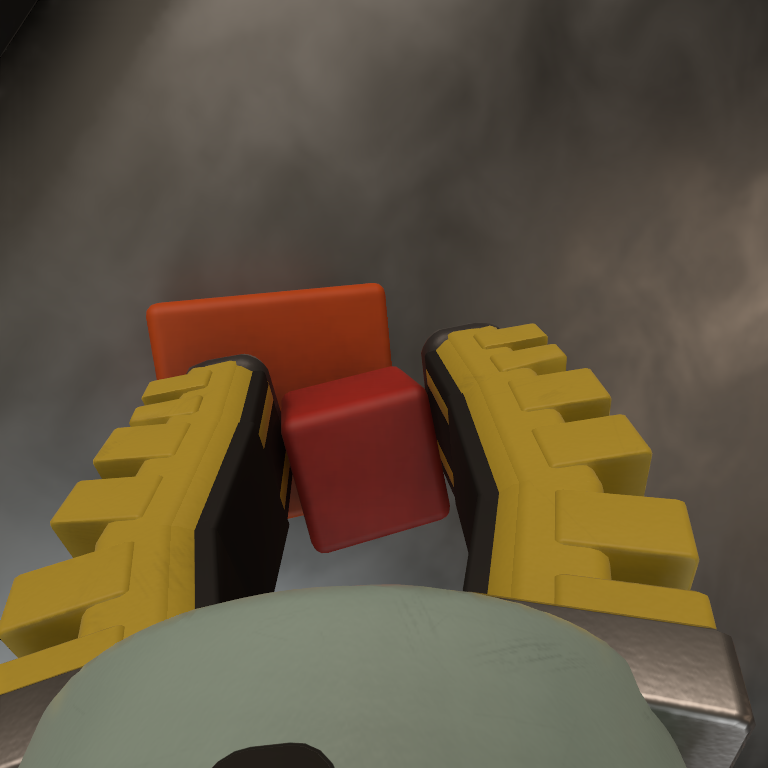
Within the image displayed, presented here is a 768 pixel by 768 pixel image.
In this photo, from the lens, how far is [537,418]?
8.6cm

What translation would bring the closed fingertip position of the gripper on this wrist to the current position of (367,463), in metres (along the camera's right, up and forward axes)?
(0.003, -0.007, -0.004)

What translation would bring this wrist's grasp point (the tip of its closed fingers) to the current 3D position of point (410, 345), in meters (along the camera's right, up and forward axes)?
(0.016, 0.024, 0.084)

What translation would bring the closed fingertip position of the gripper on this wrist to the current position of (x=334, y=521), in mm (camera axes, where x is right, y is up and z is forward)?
(-5, -20, -3)

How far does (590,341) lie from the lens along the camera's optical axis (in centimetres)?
23.0

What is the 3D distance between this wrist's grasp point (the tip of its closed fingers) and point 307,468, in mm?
14

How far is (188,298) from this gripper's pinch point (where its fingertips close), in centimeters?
8.7

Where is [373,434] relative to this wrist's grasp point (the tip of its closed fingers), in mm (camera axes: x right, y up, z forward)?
(4, -1, -5)

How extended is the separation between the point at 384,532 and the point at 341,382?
0.04 m

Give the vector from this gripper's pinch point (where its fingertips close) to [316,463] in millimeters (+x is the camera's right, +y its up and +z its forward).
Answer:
(-8, -7, -6)

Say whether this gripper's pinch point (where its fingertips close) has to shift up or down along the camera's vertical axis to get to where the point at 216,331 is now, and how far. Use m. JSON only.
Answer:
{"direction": "up", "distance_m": 0.022}

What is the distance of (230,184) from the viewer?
17.2cm

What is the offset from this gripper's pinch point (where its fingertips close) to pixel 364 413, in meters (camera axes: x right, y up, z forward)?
(0.002, 0.003, -0.006)

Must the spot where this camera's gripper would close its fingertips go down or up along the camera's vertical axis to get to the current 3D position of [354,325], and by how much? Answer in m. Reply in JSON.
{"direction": "up", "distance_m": 0.025}

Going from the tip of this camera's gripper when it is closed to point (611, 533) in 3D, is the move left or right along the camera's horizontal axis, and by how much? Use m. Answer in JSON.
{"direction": "right", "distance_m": 0.034}

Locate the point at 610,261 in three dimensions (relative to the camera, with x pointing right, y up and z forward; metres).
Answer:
(0.096, 0.052, 0.228)

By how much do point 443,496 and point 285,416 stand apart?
39 millimetres

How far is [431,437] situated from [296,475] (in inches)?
1.16

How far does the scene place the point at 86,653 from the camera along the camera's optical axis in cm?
6.2

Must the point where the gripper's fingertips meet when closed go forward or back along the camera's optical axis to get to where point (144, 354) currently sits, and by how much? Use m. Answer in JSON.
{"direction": "forward", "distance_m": 0.053}
